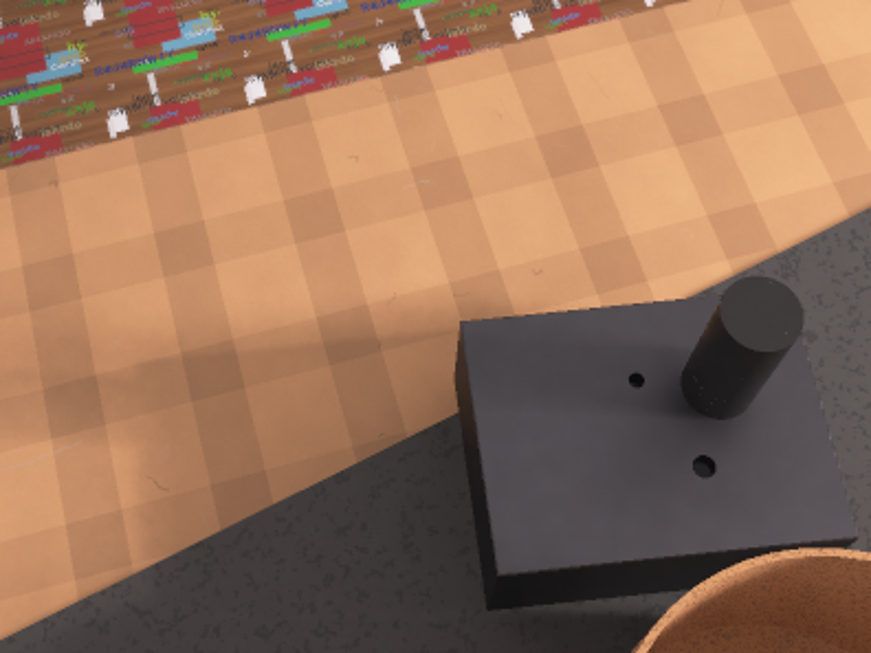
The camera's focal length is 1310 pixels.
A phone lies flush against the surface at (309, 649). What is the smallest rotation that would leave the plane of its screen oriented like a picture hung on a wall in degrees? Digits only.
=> 90
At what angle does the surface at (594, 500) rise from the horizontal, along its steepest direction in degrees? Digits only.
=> 0
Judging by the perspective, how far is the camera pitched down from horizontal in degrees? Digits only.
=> 67
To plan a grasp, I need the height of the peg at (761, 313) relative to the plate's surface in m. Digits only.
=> 0.06
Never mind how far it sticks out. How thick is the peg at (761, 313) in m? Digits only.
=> 0.02
